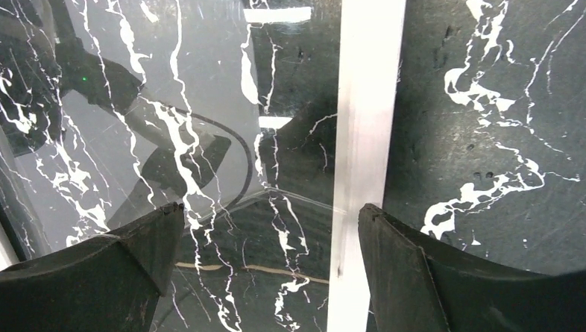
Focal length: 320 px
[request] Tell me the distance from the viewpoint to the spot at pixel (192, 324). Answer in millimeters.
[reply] 273 mm
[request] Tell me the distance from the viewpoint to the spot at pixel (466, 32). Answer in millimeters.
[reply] 136 mm
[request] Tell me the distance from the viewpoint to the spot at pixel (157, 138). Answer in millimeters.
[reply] 201 mm
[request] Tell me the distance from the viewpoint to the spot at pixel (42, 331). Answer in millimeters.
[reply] 61 mm
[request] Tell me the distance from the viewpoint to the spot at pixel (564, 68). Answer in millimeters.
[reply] 132 mm
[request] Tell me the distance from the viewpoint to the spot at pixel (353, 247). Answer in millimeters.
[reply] 184 mm
